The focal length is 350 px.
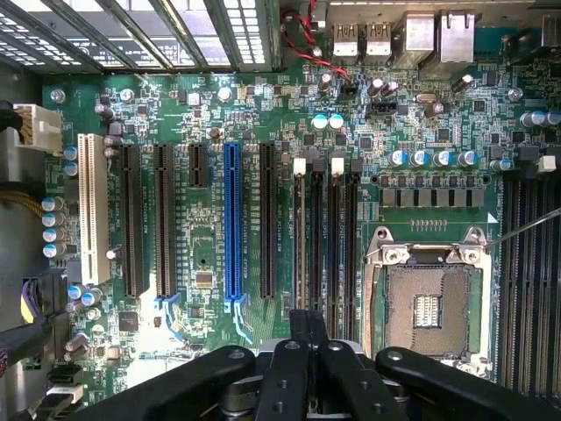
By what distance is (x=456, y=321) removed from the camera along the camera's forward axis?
0.674 feet

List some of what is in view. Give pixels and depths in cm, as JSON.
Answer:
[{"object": "motherboard", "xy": [263, 132], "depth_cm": 20.3}]

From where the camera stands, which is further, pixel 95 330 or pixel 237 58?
pixel 95 330

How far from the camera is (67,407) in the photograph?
0.670 feet

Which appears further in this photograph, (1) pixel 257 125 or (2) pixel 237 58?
(1) pixel 257 125

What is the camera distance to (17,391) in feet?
0.646

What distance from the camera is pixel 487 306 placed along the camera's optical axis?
0.205 metres

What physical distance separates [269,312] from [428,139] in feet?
0.457

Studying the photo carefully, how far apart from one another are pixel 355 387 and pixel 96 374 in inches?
7.60

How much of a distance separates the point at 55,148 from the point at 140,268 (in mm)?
85

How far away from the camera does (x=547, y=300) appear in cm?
20.3

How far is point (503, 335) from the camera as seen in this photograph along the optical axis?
20.7 cm

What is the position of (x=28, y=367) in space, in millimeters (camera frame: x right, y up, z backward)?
(-137, -84, -186)

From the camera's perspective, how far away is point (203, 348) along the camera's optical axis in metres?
0.210

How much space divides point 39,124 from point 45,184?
4.0 centimetres

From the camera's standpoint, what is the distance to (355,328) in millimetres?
207

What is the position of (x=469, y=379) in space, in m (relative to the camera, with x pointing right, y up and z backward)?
(0.049, -0.043, -0.089)
